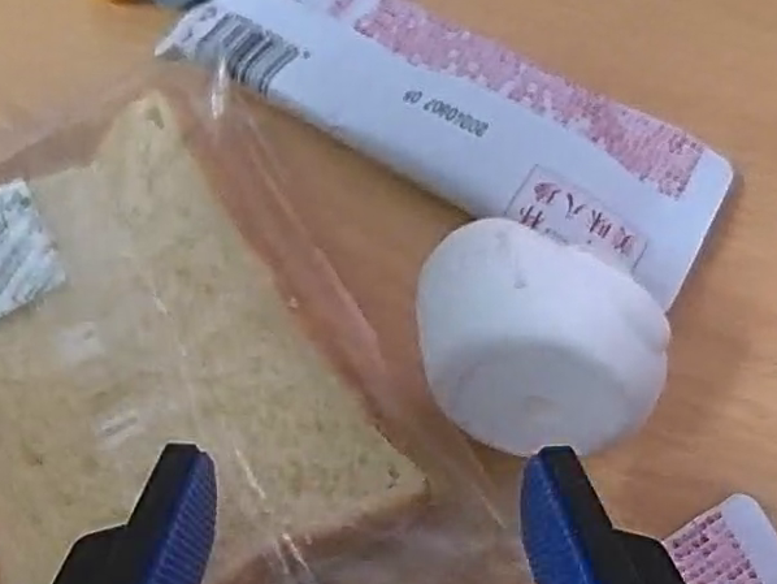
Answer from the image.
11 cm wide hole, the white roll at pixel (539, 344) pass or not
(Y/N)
Y.

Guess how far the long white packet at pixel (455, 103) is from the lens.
18.8 cm.

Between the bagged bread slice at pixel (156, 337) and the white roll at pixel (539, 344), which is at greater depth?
The bagged bread slice.

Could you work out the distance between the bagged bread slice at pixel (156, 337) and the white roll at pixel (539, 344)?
7.3 cm.

